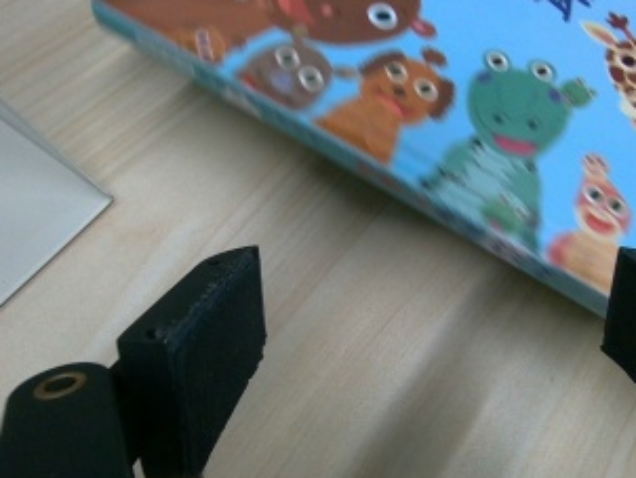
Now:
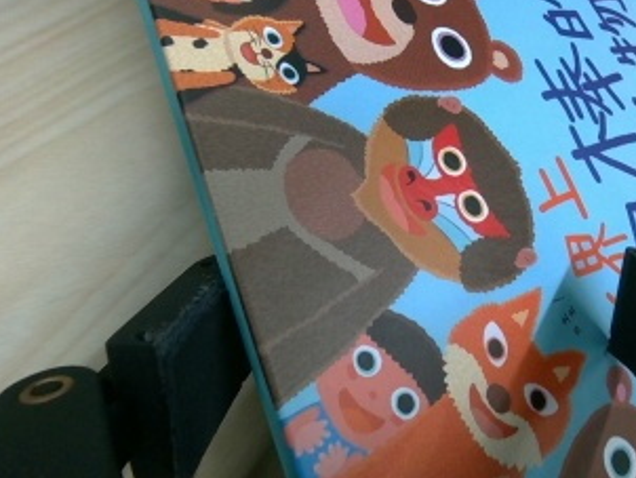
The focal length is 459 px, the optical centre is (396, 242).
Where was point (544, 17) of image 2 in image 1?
out of view
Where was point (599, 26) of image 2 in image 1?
out of view
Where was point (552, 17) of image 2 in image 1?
out of view
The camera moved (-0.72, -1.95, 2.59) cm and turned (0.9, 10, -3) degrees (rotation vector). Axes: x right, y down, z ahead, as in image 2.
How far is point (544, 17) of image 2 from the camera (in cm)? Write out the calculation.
Same point in image 1: out of view, so can't triangulate
Depth by eye ≈ 13.9 cm
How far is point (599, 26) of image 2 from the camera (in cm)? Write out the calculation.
Same point in image 1: out of view, so can't triangulate
Depth by eye ≈ 15.2 cm
